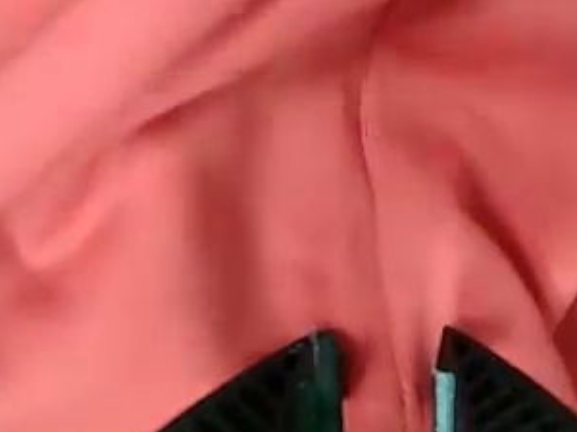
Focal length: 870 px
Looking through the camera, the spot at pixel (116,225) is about 14.3 cm away.
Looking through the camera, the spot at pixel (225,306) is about 14.4 cm away.
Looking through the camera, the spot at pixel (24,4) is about 12.9 cm away.
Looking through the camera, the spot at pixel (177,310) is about 14.4 cm away.
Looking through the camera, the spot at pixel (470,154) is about 13.3 cm away.
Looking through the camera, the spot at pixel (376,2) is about 12.5 cm away.
